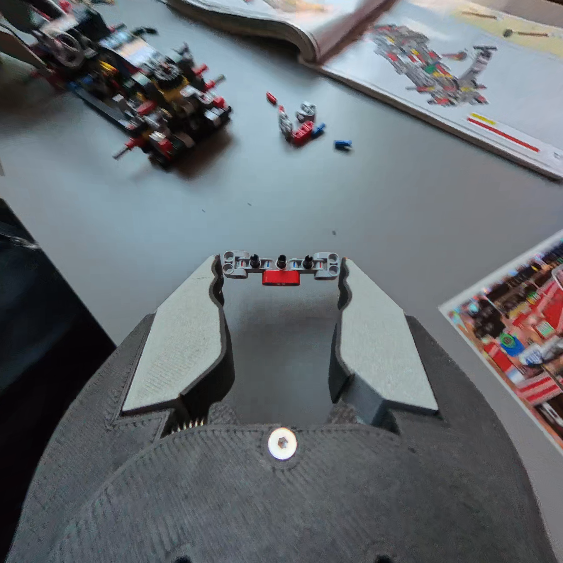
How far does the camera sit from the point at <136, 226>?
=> About 197 millimeters.
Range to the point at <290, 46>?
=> About 271 millimeters.
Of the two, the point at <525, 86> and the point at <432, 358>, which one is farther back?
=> The point at <525, 86>.
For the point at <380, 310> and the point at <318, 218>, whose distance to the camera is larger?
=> The point at <318, 218>.
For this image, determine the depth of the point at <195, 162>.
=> About 218 millimeters.
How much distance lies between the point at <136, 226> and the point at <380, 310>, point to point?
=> About 199 millimeters.
